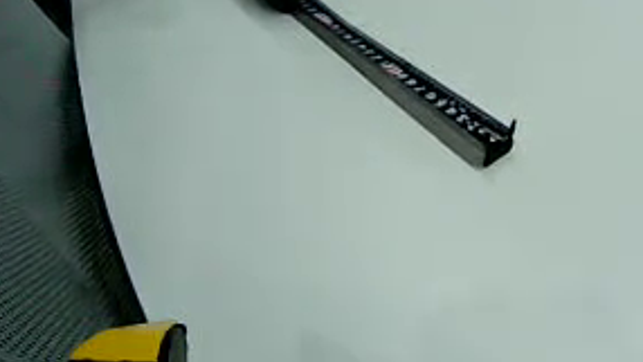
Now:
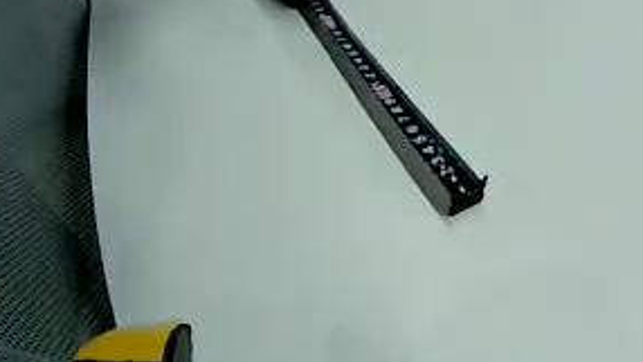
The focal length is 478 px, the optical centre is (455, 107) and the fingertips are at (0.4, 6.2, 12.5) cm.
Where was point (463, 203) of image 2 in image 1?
[496, 152]
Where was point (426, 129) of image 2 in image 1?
[443, 93]
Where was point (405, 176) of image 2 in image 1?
[429, 138]
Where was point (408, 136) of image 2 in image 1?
[428, 102]
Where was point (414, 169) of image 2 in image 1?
[439, 130]
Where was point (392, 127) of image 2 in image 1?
[408, 97]
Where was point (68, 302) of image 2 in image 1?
[87, 317]
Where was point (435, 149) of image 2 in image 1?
[457, 109]
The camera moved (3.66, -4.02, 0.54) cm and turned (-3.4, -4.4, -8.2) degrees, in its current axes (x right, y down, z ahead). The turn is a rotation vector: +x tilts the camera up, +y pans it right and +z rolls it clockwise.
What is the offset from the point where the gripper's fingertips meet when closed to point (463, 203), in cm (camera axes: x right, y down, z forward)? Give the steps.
In image 1: (496, 152)
Lens distortion: small
Corrected for the turn = (496, 152) rotated by (3.4, 4.4, 8.2) degrees = (528, 132)
Disparity in y = 132 - 203 = -71 px
Pixels from centre = 132 - 107 = 25 px
Depth = (focal length * move down - pixels from centre * move ahead) / disparity = (478 * (-4.02) - 25 * 0.54) / (-71) = (-1921.56 - 13.5) / (-71) = -1935.06 / (-71) = 27.3 cm
Right of the camera = (x - centre x) * depth / focal length = (463 - 455) * 27.3 / 478 = 0.5 cm
Down from the camera = (y - centre y) * depth / focal length = (203 - 107) * 27.3 / 478 = 5.5 cm
Offset = (right, down, depth) - fingertips = (0.5, 5.5, 27.3) - (0.4, 6.2, 12.5) = (0.1, -0.7, 14.8) cm
If I closed now, would that point be between the fingertips? no
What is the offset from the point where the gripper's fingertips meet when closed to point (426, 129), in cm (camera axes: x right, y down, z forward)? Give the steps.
In image 1: (443, 93)
Lens distortion: small
Corrected for the turn = (443, 93) rotated by (3.4, 4.4, 8.2) degrees = (484, 66)
Disparity in y = 66 - 129 = -63 px
Pixels from centre = 66 - 107 = -41 px
Depth = (focal length * move down - pixels from centre * move ahead) / disparity = (478 * (-4.02) - (-41) * 0.54) / (-63) = (-1921.56 - (-22.14)) / (-63) = -1899.42 / (-63) = 30.1 cm
Right of the camera = (x - centre x) * depth / focal length = (426 - 455) * 30.1 / 478 = -1.8 cm
Down from the camera = (y - centre y) * depth / focal length = (129 - 107) * 30.1 / 478 = 1.4 cm
Offset = (right, down, depth) - fingertips = (-1.8, 1.4, 30.1) - (0.4, 6.2, 12.5) = (-2.2, -4.8, 17.6) cm
If I closed now, would that point be between the fingertips? no
